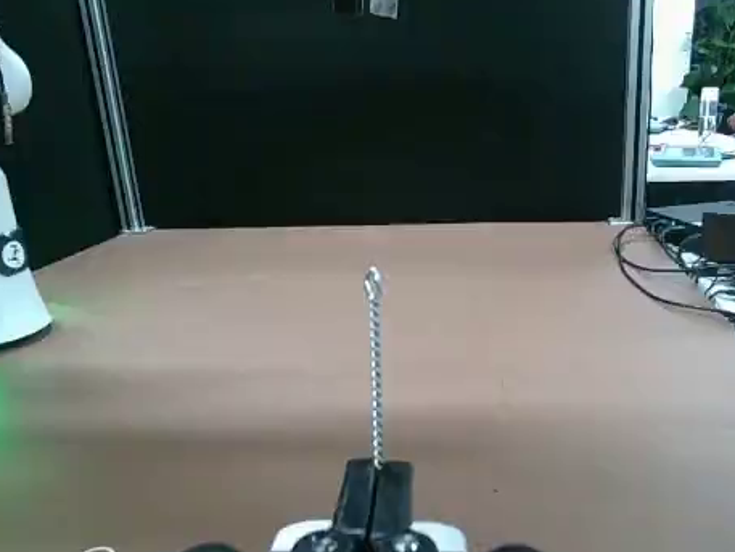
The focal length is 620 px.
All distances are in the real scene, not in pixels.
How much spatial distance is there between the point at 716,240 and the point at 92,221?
122.4 cm

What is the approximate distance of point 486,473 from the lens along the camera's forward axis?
508mm

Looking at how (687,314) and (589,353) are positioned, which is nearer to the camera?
(589,353)

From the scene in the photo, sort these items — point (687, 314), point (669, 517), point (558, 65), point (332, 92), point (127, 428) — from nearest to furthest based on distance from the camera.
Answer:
point (669, 517) → point (127, 428) → point (687, 314) → point (558, 65) → point (332, 92)

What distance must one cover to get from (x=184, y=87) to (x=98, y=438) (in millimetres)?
962

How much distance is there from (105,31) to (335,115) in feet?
1.718

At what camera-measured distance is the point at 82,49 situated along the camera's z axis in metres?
1.344

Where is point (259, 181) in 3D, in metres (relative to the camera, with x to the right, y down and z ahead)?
(-0.238, -0.212, 1.414)

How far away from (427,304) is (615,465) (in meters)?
0.425

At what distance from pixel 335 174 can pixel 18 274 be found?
0.688 metres

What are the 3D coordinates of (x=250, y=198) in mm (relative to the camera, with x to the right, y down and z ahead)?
(-262, -175, 1430)

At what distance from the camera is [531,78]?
1.232 m

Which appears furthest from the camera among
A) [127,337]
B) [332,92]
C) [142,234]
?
[142,234]

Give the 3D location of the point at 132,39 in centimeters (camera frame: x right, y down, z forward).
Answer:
(-50.0, -50.7, 136.8)

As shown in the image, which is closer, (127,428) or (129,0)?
(127,428)

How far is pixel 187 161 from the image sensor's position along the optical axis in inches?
56.39

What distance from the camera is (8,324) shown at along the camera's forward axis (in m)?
0.839

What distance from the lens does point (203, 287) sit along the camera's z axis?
1.050 metres

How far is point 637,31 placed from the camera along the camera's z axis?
3.827 feet

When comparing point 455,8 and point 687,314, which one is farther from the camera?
point 455,8

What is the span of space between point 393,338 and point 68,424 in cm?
36.7

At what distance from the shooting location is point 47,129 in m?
1.248

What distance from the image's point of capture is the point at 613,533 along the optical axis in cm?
42.9
